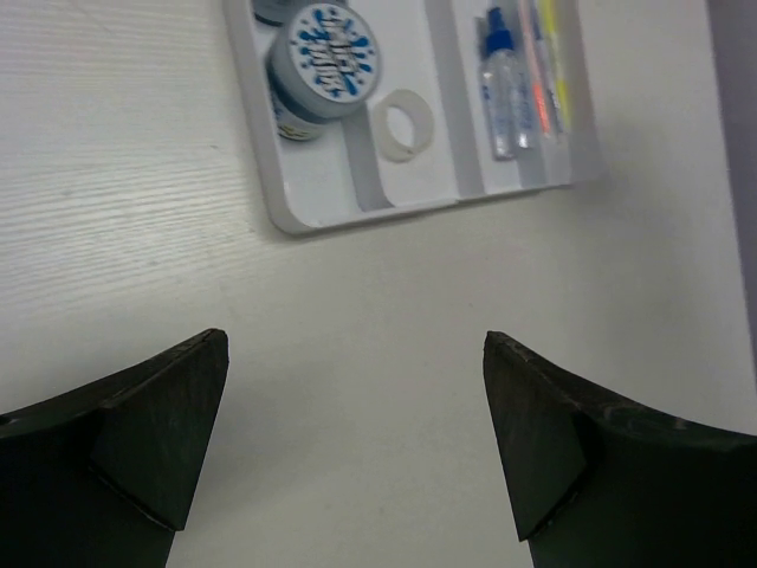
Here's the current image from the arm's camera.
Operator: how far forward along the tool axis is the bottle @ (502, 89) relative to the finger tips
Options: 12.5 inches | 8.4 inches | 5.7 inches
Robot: 12.5 inches
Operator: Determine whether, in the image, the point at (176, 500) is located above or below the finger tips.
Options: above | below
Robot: below
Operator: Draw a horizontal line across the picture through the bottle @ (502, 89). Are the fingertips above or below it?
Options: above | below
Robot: below
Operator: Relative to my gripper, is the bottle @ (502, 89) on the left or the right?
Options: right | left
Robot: right
